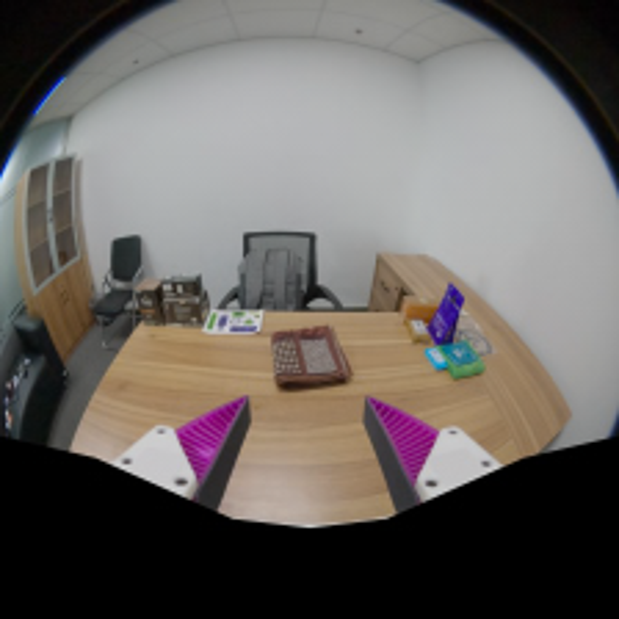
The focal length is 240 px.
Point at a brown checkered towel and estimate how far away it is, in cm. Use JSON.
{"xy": [313, 355], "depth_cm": 61.8}
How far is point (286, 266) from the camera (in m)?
1.216
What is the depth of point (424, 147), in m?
1.482
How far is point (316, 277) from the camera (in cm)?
137.6
